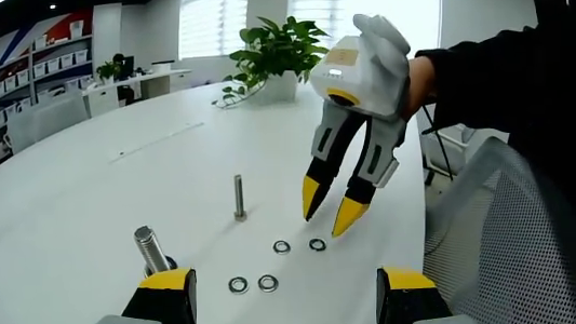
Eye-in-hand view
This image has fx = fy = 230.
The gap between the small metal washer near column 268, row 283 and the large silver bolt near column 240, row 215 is 91 millimetres.
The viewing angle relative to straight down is 63 degrees.
